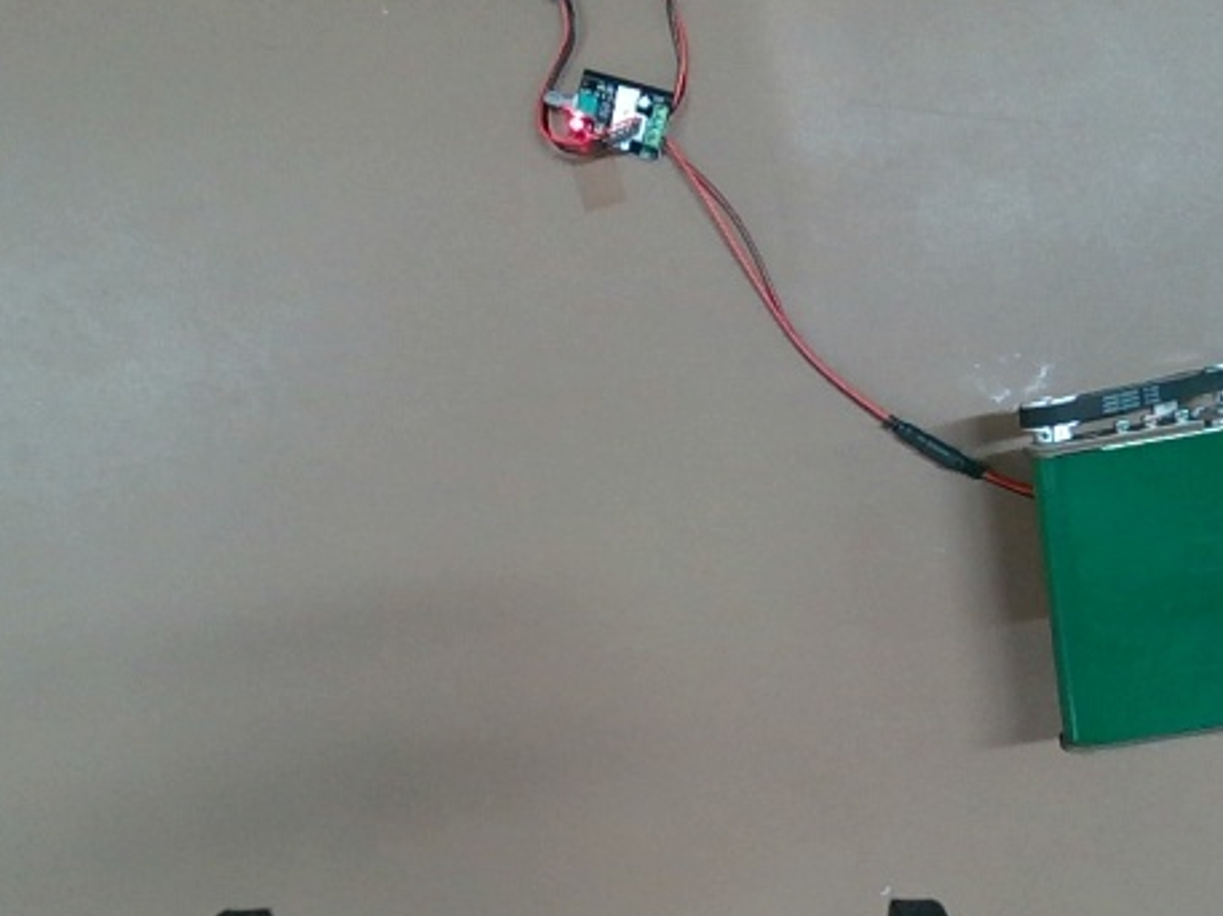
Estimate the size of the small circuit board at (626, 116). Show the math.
Actual size: about 5.1 cm
Edges: (569, 101), (665, 127)
Size in pixels = sqrt((665 - 569)^2 + (127 - 101)^2) = 99 px
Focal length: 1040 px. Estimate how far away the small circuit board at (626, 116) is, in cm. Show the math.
Depth = focal length * actual size / size in pixels = 1040 * 5.1 / 99 = 53.6 cm
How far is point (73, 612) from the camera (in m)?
0.603
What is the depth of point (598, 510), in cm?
58.1
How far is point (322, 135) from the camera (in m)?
0.552
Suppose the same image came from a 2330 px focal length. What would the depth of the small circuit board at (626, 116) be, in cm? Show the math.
Depth = focal length * actual size / size in pixels = 2330 * 5.1 / 99 = 120.0 cm
